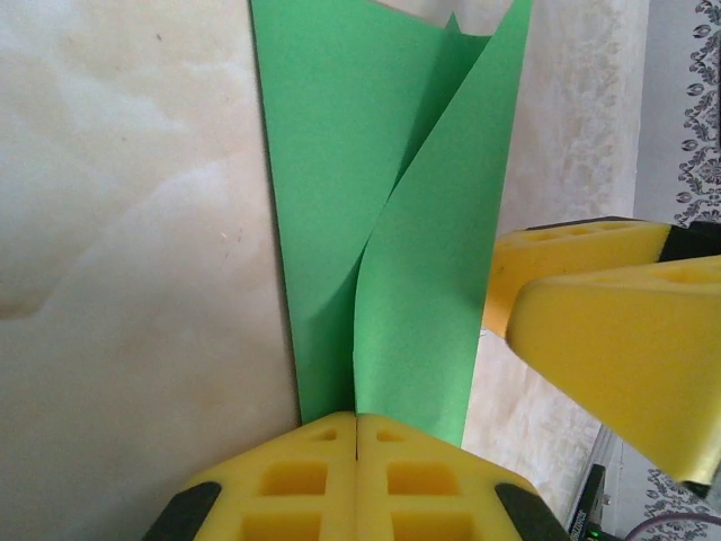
Q: Relative to the gripper, where exactly is the green paper at [426, 259]: left/right, above/below, ahead/behind (metres)?
A: 0.016 metres to the right, then 0.031 metres up, then 0.023 metres forward
